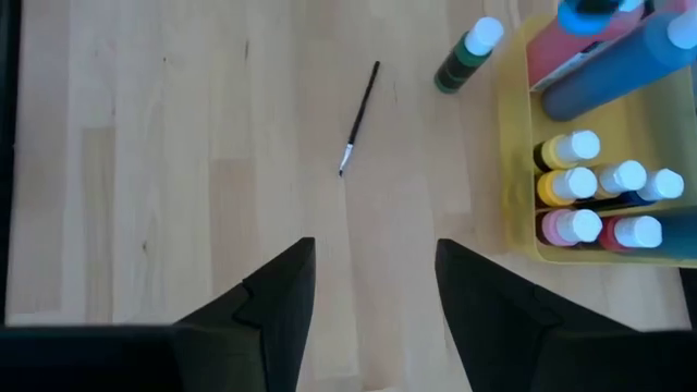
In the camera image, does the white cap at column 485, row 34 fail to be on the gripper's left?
yes
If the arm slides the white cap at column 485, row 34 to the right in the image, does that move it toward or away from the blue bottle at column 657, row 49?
toward
